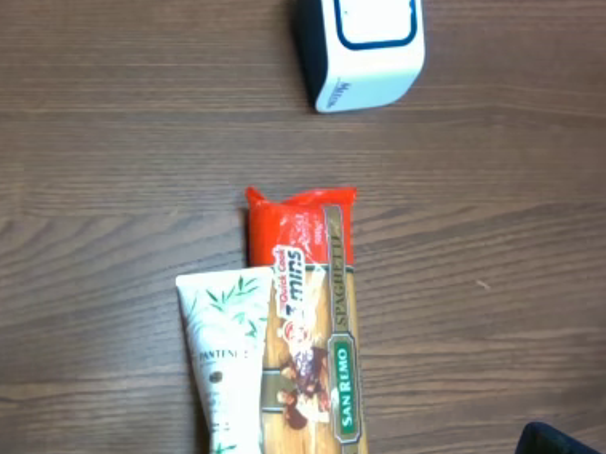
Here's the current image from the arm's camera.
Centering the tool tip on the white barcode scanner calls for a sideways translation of 10.2 centimeters right.
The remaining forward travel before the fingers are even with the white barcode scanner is 38.5 centimeters.
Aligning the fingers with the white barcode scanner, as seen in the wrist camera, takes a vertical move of 6.3 centimeters up.
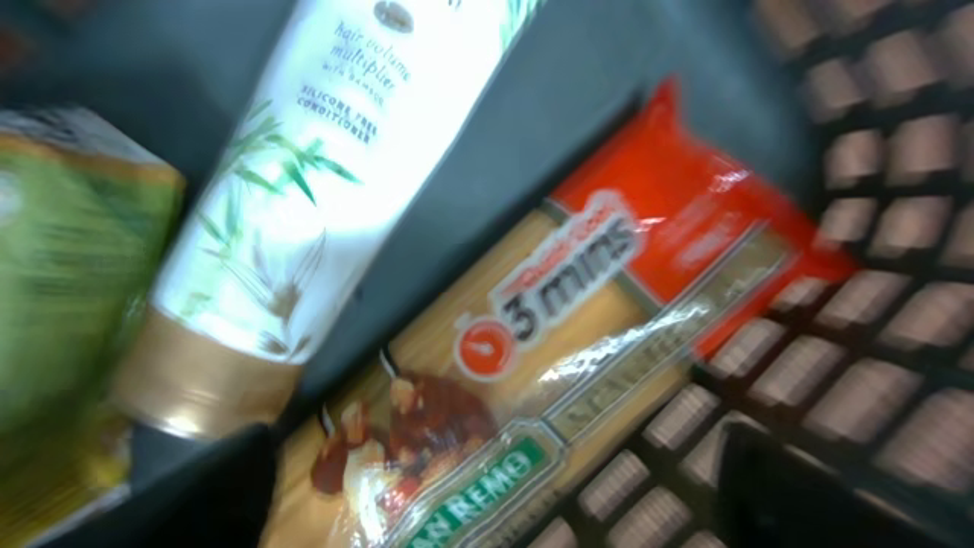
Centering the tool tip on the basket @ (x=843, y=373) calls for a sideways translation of 10.9 centimeters right.
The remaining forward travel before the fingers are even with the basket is 5.0 centimeters.
